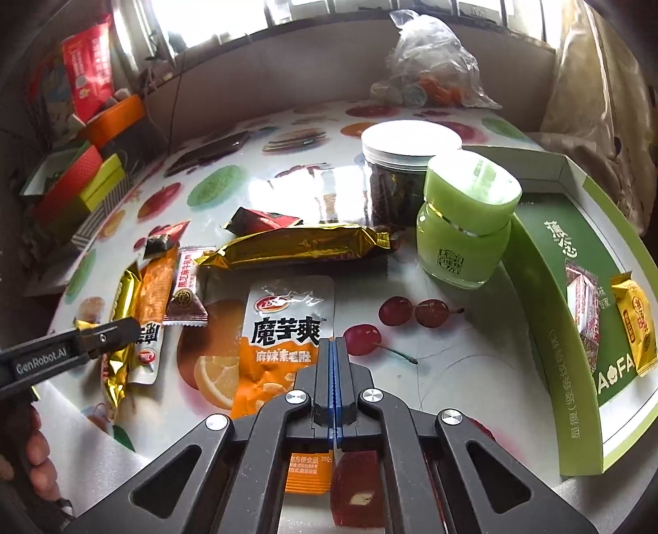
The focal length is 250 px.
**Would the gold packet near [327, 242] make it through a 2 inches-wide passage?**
yes

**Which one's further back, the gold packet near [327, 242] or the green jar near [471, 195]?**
the gold packet

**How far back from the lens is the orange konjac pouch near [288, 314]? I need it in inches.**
~5.8 inches

